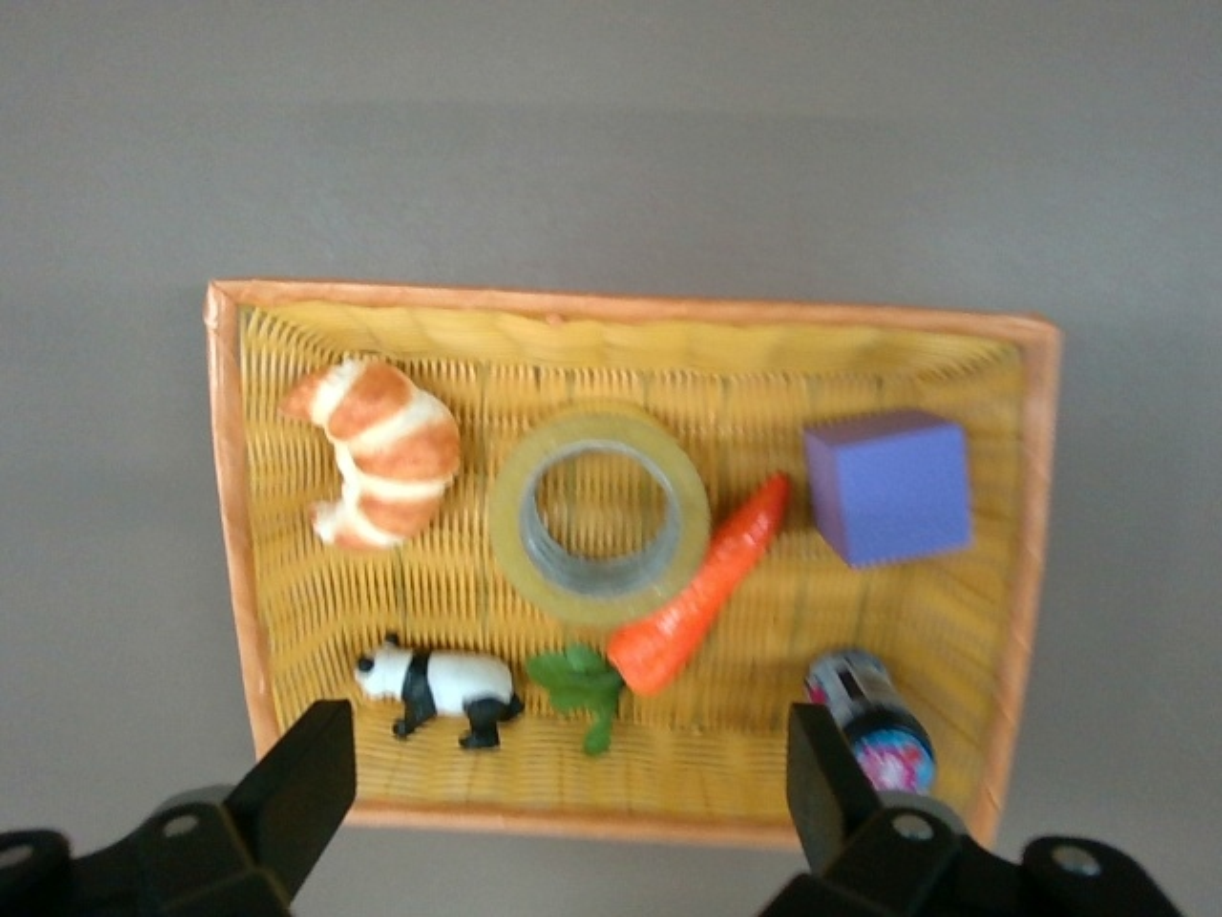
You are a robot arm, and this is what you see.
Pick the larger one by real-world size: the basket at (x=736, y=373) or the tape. The basket
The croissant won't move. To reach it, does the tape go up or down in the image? Up
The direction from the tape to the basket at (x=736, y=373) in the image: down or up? Up
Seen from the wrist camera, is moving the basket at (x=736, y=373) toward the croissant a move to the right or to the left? Left
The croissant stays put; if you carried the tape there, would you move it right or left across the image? Left
